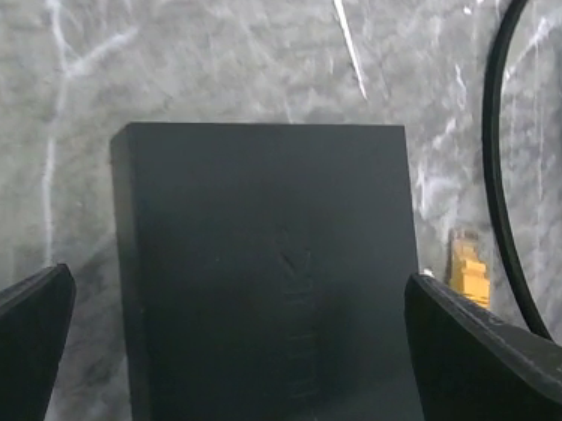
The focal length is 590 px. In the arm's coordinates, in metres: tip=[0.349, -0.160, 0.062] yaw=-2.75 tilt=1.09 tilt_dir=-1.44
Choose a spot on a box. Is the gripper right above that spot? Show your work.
Box: pixel (270, 348)
Spot straight below the gripper: (204, 288)
Error right in the image ≈ 0.022 m
Error up in the image ≈ -0.017 m
Image right, in the arm's axes = (cos(yaw), sin(yaw)) = (cos(-2.75), sin(-2.75)) = (-0.924, -0.382)
Image up, in the arm's axes = (-sin(yaw), cos(yaw)) = (0.382, -0.924)
Move = error right × image right + error up × image up = 0.022 × (-0.924, -0.382) + (-0.017) × (0.382, -0.924) = (-0.027, 0.007) m
New position = tip + move = (0.349, -0.160) + (-0.027, 0.007) = (0.322, -0.153) m
Length of the move = √((-0.027)² + 0.007²) = 0.028 m
Lined up (within 0.02 m)? 0.028 ≥ 0.02, so no
